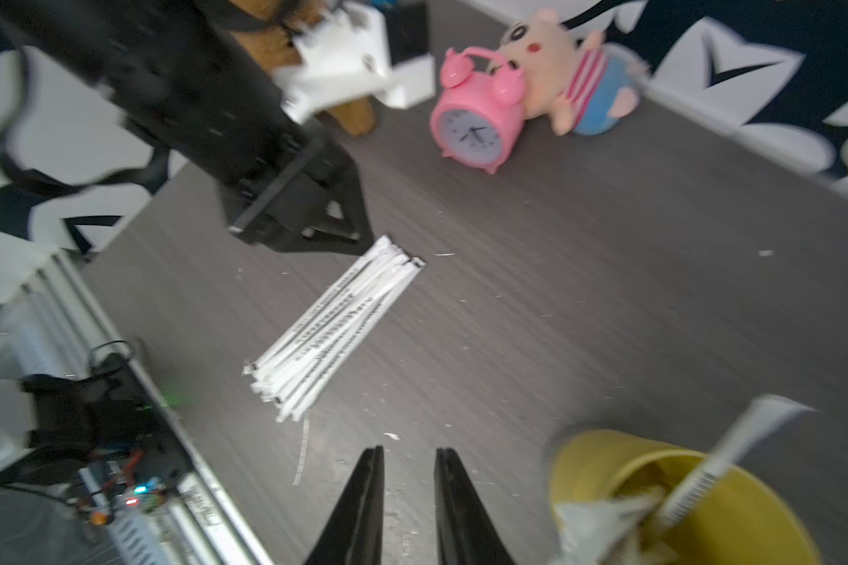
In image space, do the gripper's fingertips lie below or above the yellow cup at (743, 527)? Above.
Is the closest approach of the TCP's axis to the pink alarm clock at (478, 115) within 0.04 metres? No.
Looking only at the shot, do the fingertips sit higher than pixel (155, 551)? Yes.
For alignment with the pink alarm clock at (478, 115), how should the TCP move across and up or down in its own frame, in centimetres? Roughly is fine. Right: 7 centimetres, up: 8 centimetres.
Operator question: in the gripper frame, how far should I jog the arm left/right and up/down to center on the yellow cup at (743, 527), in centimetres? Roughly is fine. Right: 21 centimetres, down: 14 centimetres.
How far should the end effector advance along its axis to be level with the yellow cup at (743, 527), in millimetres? 58 millimetres.
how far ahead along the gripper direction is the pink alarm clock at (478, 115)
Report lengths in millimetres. 325 millimetres.
